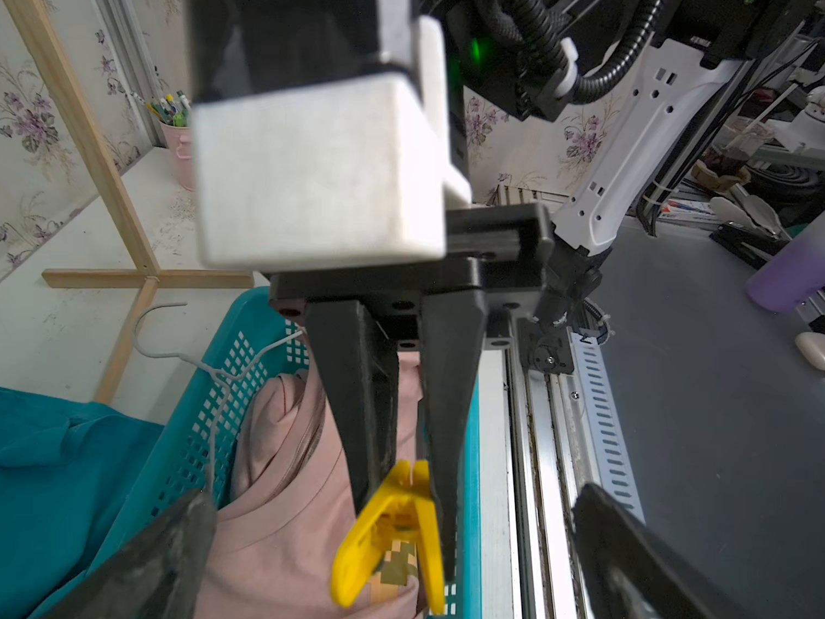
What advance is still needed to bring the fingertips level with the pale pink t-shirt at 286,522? Roughly 12.7 cm.
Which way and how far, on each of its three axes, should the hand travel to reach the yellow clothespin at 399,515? 0.1 cm right, 1.7 cm down, 0.9 cm forward.
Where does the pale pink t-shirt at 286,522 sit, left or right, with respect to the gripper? Left.
